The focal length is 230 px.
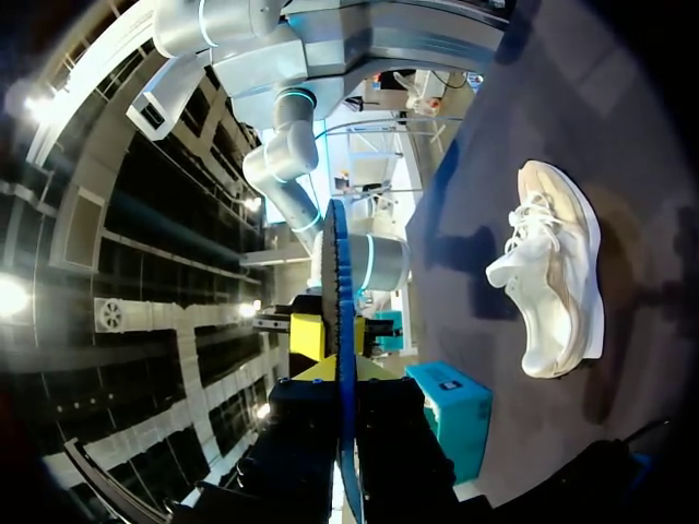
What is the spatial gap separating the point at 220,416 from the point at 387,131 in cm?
690.1

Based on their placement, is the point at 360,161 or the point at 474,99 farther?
the point at 360,161

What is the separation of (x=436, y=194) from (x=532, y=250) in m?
0.59

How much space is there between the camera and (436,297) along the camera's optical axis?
79.9cm

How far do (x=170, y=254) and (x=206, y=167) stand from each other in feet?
7.17

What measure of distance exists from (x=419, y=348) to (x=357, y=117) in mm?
3480

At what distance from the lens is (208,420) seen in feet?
12.65

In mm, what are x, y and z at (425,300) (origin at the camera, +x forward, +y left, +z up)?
(922, -326, -140)

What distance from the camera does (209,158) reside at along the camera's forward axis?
14.071 ft

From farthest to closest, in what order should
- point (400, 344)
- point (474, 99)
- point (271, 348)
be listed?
1. point (271, 348)
2. point (400, 344)
3. point (474, 99)

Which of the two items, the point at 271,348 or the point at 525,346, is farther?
the point at 271,348

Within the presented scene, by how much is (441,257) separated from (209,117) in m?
5.90

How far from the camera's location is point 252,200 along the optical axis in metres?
6.40

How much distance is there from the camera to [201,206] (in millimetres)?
4445

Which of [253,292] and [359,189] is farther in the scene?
[253,292]

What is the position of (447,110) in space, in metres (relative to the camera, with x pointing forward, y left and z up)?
(1.694, -0.961, 1.507)

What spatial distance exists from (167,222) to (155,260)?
0.81 meters

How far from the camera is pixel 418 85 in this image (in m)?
1.69

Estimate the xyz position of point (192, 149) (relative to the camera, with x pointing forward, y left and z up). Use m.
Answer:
(3.692, 3.350, 2.568)

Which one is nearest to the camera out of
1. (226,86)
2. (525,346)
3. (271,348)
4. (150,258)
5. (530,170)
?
(530,170)

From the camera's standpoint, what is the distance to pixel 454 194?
57.3 cm

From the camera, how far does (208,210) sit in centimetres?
466.0

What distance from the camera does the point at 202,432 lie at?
3520 mm
